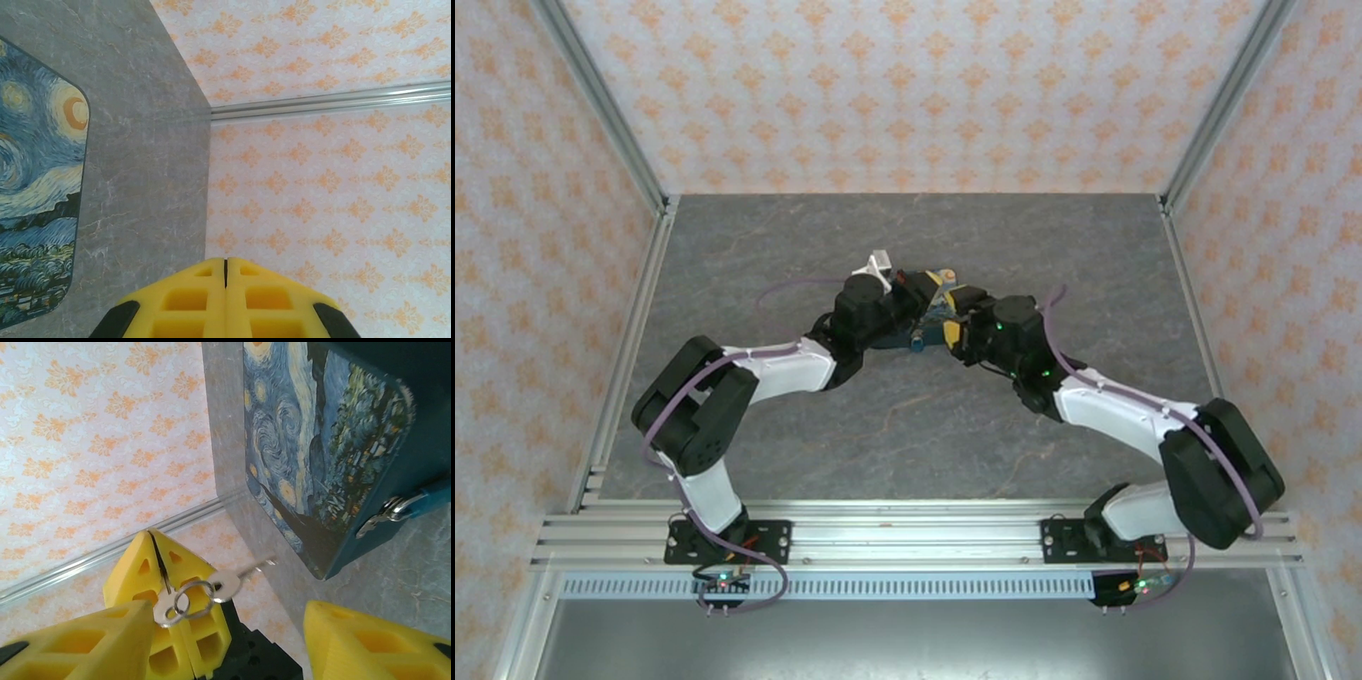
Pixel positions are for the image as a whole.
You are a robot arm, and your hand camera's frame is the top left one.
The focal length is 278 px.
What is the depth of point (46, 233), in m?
0.142
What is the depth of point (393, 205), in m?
0.601
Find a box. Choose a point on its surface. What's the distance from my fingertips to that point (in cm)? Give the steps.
Where the fingertips would meet: at (225, 272), depth ~ 9.4 cm
Box: at (35, 204), depth ~ 13.7 cm
Ahead = object depth - fingertip depth = 13.7 - 9.4 = 4.3 cm
Right of the fingertips ~ -9.4 cm
Down from the fingertips ~ -1.7 cm
Straight-line distance = sqrt(ahead**2 + right**2 + down**2) = sqrt(4.3**2 + (-9.4)**2 + (-1.7)**2) = 10.5 cm
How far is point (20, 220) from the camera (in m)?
0.129
